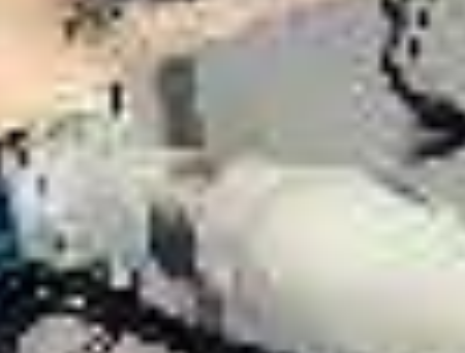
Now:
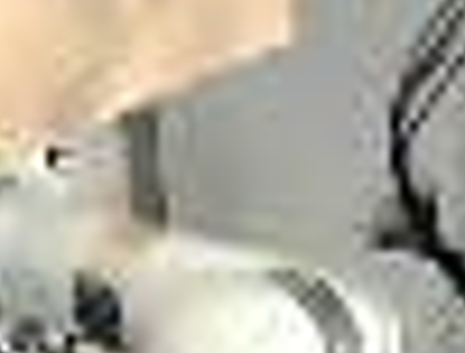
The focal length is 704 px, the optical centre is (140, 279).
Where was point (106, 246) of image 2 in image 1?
[169, 182]
